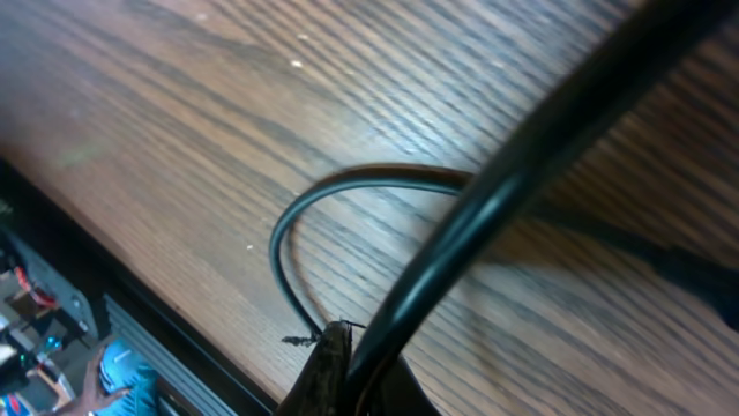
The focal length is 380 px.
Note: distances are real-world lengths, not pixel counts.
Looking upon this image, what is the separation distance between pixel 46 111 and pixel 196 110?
0.394 ft

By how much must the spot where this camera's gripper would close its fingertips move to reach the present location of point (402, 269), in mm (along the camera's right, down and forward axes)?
(11, -16, 19)

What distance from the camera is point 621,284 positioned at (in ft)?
0.27

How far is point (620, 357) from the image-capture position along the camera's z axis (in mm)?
91

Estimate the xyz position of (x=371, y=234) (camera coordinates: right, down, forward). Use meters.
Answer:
(0.001, 0.008, 0.113)

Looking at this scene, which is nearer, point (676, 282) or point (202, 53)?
point (676, 282)

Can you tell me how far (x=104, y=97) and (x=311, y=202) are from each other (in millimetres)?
105

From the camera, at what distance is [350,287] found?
0.432 feet

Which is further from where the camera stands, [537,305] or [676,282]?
[537,305]

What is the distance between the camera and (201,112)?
0.406ft

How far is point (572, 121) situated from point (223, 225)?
132 millimetres

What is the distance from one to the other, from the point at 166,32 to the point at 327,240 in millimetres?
81

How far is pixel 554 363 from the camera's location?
10.2 centimetres

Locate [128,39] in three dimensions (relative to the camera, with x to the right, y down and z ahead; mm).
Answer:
(-79, -56, 124)

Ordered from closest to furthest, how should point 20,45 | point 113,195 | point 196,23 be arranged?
1. point 196,23
2. point 20,45
3. point 113,195

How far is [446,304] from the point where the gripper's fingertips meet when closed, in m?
0.03

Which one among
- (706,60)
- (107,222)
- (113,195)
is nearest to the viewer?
(706,60)

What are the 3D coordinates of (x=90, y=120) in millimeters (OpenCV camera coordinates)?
(-124, -38, 167)

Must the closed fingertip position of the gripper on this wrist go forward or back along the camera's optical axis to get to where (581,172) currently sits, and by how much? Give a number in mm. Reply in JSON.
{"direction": "back", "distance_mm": 22}

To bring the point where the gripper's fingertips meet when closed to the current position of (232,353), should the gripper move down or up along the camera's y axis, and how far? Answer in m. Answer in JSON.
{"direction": "down", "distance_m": 0.054}

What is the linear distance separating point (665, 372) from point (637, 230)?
4.0cm

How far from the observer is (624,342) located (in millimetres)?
88

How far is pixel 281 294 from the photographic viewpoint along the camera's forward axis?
0.522 ft

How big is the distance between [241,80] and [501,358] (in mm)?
112

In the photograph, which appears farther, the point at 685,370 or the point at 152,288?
the point at 152,288

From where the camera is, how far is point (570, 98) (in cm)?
6.6

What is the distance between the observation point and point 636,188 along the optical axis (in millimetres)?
70
